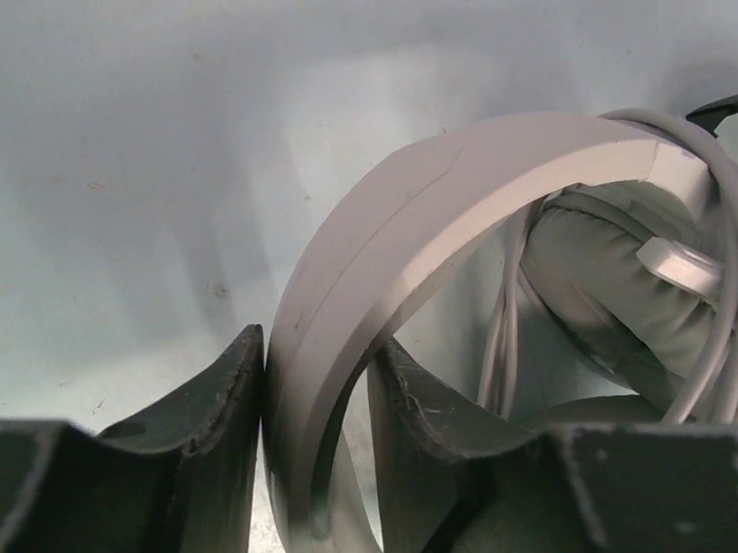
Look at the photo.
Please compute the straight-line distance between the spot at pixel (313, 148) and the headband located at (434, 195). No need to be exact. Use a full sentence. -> The segment joining the spot at pixel (313, 148) and the headband located at (434, 195) has a length of 9 cm.
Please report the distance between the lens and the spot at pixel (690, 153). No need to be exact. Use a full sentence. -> The spot at pixel (690, 153) is at a depth of 12 cm.
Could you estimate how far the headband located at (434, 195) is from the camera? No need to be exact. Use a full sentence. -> The camera is separated from the headband located at (434, 195) by 11 cm.
